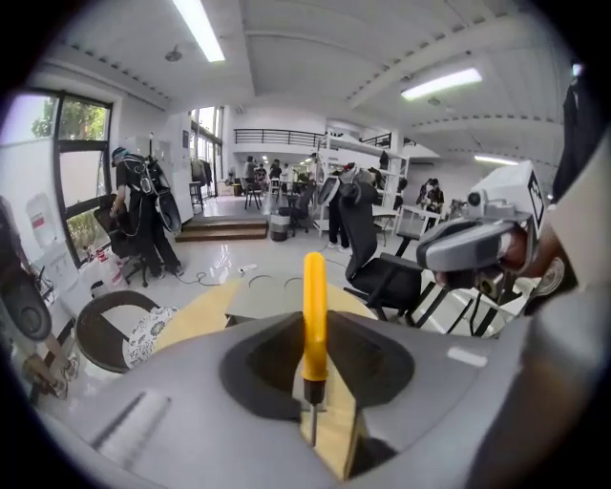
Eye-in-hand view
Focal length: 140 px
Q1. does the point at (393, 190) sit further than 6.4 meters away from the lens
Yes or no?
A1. No.

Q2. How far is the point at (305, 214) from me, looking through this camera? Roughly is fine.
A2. 2.8 meters.

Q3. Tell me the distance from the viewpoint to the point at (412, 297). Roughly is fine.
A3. 0.8 meters.

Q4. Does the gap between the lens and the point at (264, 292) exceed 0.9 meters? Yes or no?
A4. No.

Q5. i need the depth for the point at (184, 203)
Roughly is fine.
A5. 2.4 meters.

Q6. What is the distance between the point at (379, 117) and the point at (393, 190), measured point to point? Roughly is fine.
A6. 1.7 meters.

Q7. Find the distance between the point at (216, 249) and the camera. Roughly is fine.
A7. 2.1 meters.

